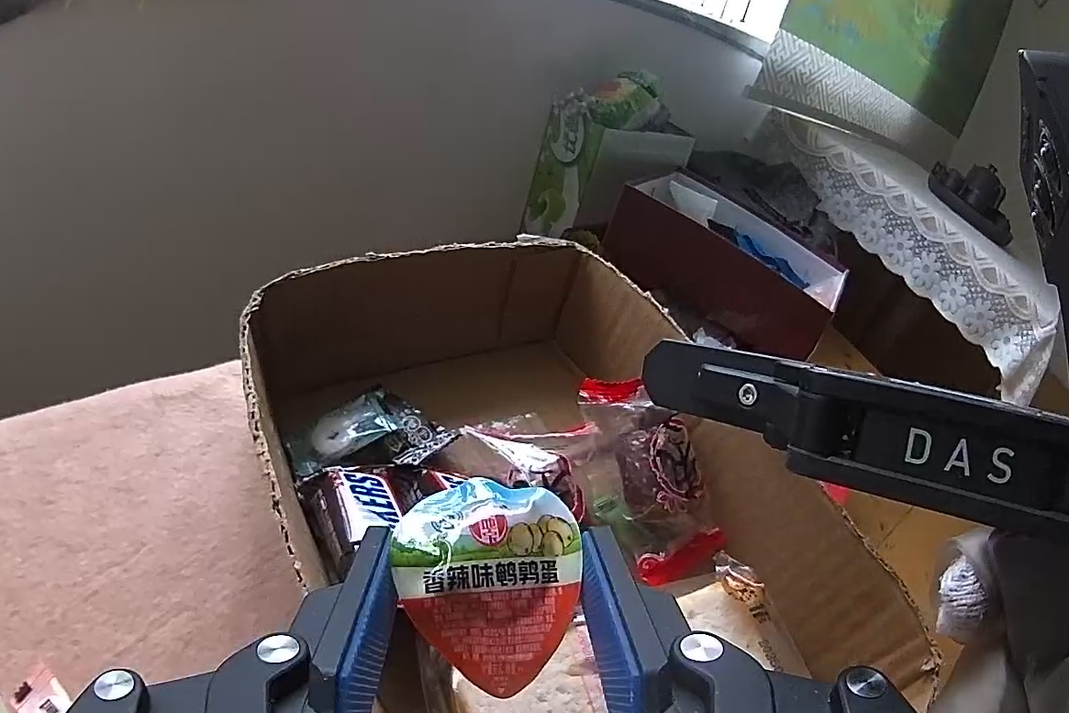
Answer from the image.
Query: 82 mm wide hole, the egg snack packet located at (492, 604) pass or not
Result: yes
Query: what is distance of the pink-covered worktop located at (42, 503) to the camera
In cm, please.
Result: 18.1 cm
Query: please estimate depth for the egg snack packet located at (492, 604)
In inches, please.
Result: 4.4 in
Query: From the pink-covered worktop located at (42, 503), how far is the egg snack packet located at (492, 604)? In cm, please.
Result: 20.2 cm
